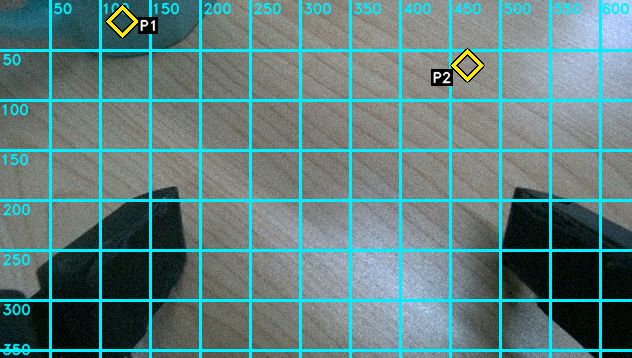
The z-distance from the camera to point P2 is 13.1 cm.
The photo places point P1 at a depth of 11.9 cm.
